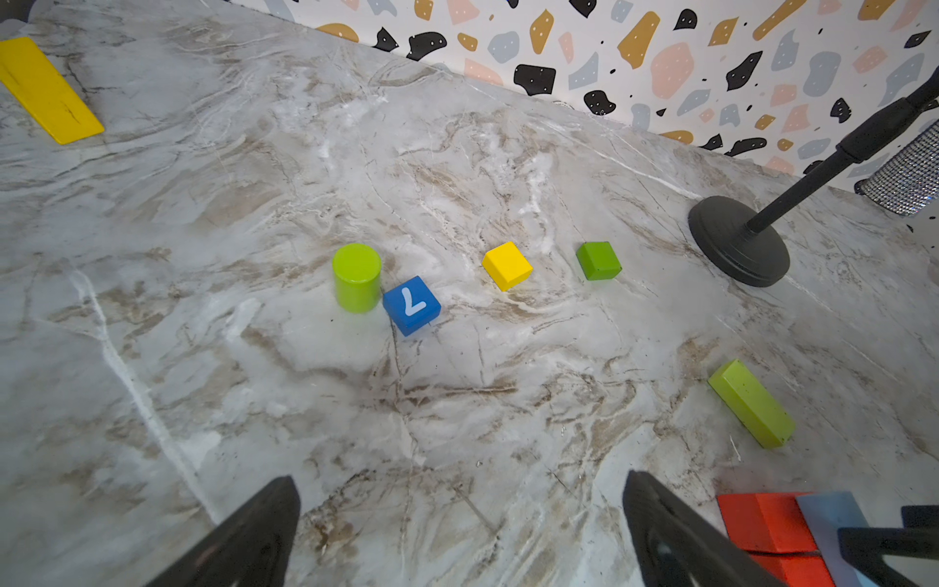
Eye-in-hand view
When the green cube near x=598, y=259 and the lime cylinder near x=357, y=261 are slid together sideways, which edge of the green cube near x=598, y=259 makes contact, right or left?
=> Left
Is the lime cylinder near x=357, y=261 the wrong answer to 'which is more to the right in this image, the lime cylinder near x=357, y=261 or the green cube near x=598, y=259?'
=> Yes
